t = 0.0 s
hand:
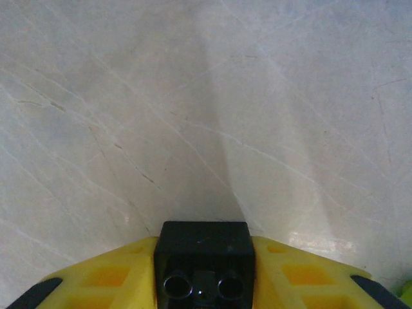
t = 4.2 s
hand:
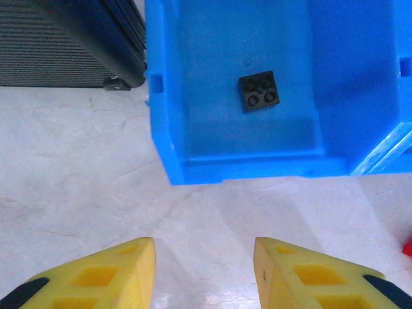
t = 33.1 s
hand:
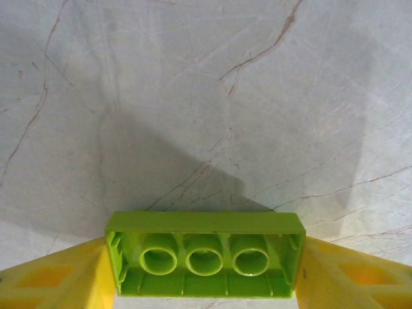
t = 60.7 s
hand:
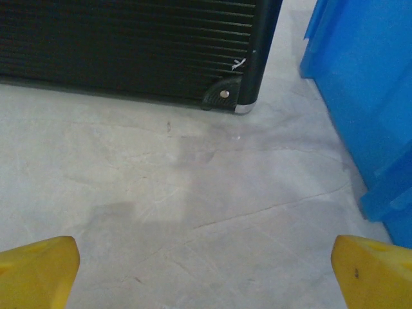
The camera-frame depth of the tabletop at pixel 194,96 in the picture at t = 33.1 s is 3.0 inches.
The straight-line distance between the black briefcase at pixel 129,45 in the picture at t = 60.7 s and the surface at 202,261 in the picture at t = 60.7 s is 5.3 inches.
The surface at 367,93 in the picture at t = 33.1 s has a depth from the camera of 2.9 inches.
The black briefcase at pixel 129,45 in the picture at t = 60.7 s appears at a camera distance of 6.1 inches.
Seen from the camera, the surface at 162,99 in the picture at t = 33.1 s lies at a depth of 3.0 inches.
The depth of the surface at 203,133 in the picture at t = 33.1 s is 3.2 inches.
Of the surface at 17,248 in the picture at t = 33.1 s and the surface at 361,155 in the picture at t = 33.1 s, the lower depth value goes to the surface at 361,155 in the picture at t = 33.1 s.
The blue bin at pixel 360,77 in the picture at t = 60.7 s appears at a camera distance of 6.4 inches.
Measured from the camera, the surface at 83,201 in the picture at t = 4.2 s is 10.2 inches away.
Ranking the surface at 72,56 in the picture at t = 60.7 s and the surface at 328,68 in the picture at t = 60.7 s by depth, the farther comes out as the surface at 328,68 in the picture at t = 60.7 s.
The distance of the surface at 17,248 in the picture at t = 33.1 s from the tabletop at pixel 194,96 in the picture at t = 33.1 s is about 3.8 inches.
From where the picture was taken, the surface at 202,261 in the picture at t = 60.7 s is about 5.4 inches away.
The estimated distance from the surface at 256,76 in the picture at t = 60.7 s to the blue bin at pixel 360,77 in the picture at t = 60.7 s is 2.7 inches.
